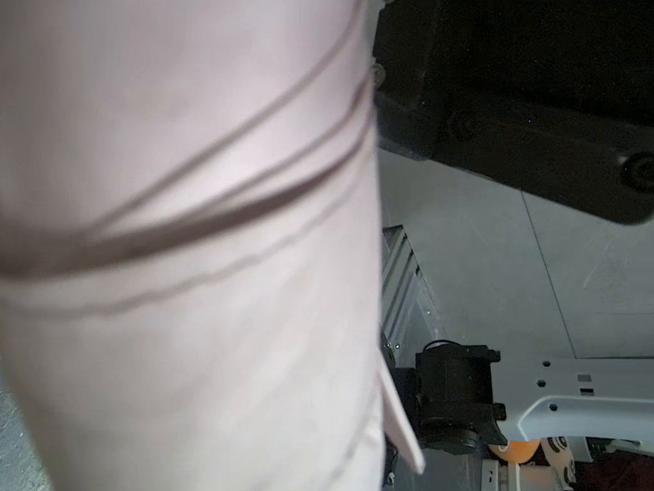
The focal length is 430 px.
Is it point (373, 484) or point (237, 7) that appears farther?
point (373, 484)

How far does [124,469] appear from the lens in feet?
0.169

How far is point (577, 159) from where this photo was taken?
107 millimetres

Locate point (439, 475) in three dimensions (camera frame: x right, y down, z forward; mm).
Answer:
(150, 309, 682)

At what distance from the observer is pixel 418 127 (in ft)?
0.402

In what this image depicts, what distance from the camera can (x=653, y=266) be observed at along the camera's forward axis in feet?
2.246

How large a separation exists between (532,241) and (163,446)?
735 millimetres

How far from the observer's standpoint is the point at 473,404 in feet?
1.375

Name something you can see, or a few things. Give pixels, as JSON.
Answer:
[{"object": "umbrella", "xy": [149, 192]}]

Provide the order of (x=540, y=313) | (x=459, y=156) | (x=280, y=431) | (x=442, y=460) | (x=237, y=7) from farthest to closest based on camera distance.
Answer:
(x=540, y=313)
(x=442, y=460)
(x=459, y=156)
(x=280, y=431)
(x=237, y=7)

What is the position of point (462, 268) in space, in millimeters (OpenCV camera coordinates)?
(212, 34, 780)

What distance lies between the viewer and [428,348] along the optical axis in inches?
17.96

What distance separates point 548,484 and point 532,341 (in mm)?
210

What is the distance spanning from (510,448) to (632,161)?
2.653ft

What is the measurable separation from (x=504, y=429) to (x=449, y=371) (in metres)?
0.057

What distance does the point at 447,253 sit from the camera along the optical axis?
0.773m

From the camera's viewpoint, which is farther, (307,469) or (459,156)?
(459,156)

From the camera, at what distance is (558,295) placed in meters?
0.751
